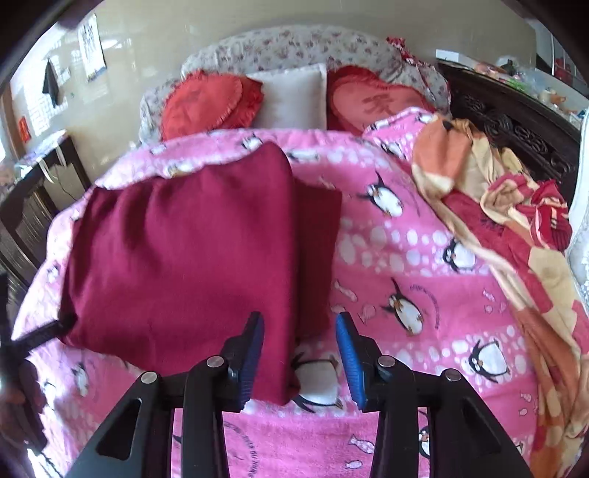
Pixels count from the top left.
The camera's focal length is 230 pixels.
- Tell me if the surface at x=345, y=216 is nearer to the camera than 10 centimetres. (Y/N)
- N
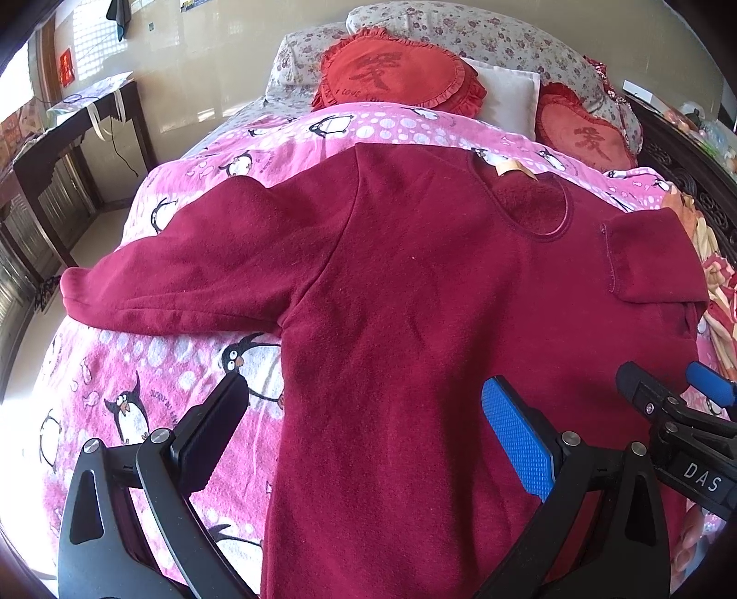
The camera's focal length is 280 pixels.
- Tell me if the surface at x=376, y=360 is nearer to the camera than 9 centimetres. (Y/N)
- N
